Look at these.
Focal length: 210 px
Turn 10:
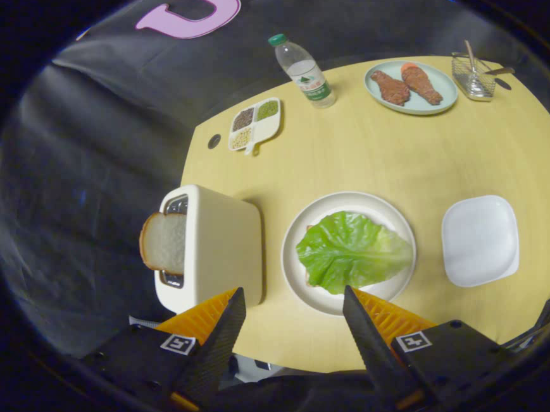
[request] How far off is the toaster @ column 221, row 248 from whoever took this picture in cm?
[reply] 29.4 cm
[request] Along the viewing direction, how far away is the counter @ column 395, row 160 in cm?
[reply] 30.5 cm
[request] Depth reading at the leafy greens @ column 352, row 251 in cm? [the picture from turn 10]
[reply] 28.1 cm
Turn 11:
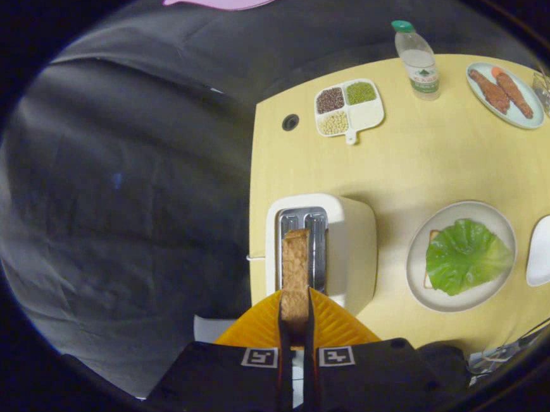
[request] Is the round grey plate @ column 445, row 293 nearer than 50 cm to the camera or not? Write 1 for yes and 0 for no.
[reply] 1
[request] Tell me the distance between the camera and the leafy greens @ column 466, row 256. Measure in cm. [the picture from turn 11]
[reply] 21.0 cm
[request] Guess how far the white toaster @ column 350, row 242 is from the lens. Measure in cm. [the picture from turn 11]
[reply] 22.1 cm
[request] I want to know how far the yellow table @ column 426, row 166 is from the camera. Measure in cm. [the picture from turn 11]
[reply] 29.2 cm
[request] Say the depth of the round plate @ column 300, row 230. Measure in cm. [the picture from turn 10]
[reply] 34.2 cm
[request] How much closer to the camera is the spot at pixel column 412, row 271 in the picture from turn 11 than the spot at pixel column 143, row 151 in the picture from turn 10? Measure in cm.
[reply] 37.0 cm
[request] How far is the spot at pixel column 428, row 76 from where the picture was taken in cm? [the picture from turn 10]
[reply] 27.9 cm
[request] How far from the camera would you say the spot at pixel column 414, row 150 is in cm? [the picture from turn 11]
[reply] 30.8 cm
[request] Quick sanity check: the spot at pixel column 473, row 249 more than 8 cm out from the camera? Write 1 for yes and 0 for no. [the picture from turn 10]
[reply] 1
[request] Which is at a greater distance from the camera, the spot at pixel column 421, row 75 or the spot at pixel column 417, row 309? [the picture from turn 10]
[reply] The spot at pixel column 421, row 75
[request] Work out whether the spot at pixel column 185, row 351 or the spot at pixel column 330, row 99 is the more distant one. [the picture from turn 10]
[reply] The spot at pixel column 330, row 99
